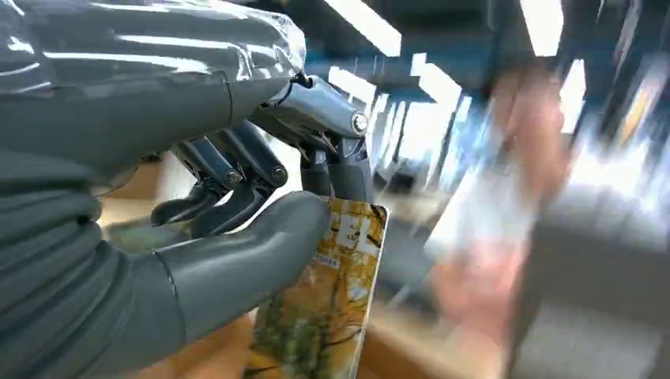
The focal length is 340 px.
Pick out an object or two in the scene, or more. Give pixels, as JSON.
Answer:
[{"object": "yellow-printed card", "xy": [325, 312]}]

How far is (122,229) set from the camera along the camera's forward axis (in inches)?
24.59
